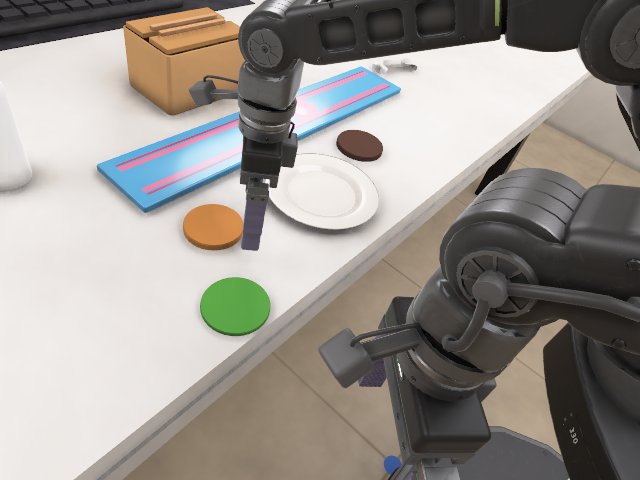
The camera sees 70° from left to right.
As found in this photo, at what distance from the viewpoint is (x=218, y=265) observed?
2.143 feet

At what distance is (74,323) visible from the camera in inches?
21.68

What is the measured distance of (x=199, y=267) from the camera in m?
0.644

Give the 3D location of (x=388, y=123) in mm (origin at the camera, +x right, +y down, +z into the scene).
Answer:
(153, -260, 1023)

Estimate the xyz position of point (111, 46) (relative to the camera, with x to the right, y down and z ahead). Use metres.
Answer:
(-0.468, -0.434, 1.028)

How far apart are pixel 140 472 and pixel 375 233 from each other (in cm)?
85.6

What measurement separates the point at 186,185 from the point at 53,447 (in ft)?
1.343

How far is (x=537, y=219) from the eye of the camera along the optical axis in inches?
8.02

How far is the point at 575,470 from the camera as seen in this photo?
0.560 metres

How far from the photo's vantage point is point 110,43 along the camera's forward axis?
1037 millimetres

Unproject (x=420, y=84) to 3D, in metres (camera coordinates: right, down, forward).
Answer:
(0.262, -0.405, 1.194)

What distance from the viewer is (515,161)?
2.480 m

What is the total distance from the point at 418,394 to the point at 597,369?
1.350 feet

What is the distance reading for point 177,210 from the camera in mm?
713

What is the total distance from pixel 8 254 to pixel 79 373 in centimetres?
21.1

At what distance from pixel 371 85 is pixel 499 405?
103.9 centimetres

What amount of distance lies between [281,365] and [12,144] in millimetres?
954

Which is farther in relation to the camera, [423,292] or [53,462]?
[53,462]

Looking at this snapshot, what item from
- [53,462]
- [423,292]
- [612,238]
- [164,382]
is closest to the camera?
[612,238]

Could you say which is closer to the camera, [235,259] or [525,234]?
[525,234]

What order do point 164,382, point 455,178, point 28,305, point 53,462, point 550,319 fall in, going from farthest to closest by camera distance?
point 455,178, point 28,305, point 164,382, point 53,462, point 550,319

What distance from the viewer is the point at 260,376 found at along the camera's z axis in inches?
52.89

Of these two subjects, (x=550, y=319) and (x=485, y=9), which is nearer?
(x=550, y=319)
